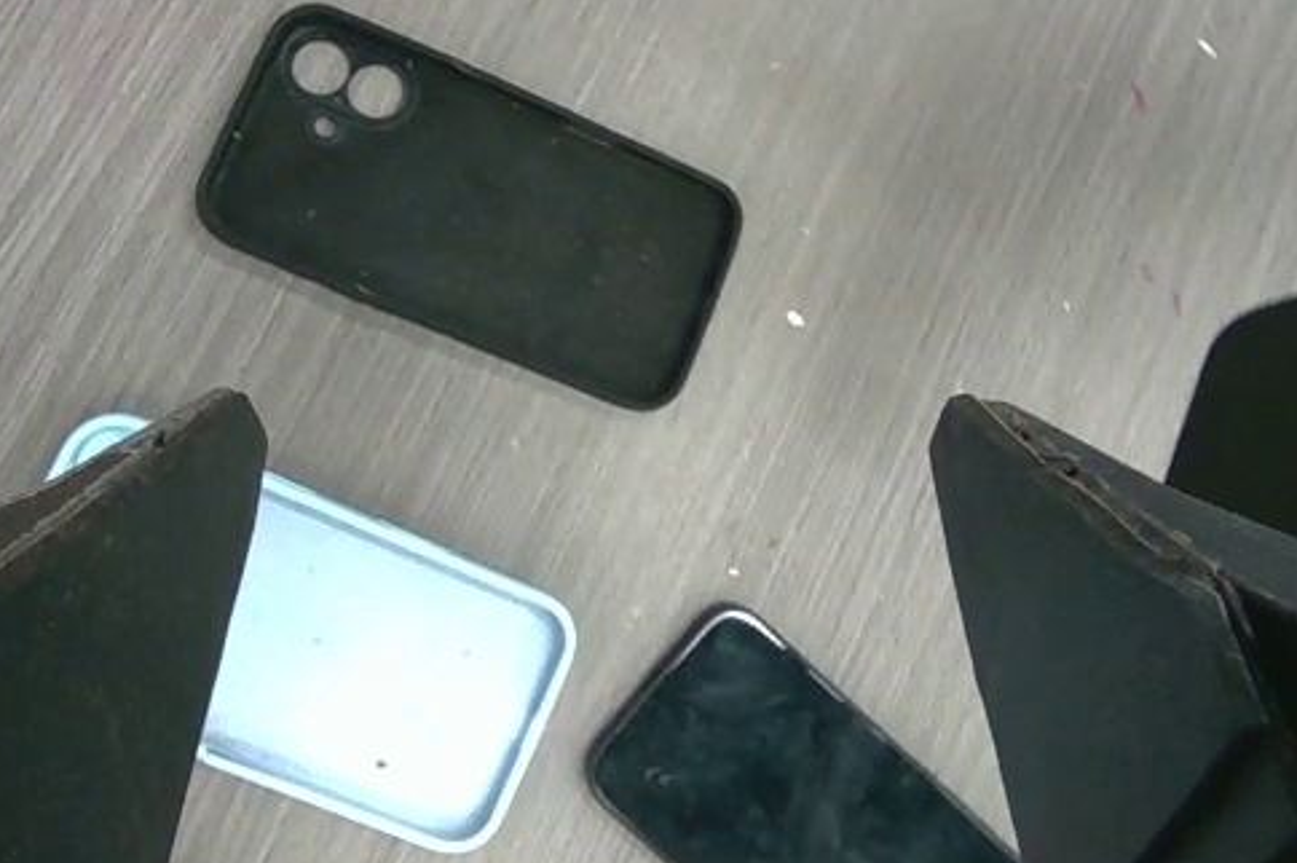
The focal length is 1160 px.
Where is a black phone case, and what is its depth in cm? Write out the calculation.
Position in the image: (475, 213)
Opposite edges: (236, 106), (708, 310)
Size in the image = sqrt((708 - 236)^2 + (310 - 106)^2) = 514 px
Physical size: about 15.3 cm
Distance from the camera = focal length * physical size / size in the image = 1160 * 15.3 / 514 = 34.5 cm
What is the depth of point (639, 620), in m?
0.348
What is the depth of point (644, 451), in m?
0.353
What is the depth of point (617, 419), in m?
0.353
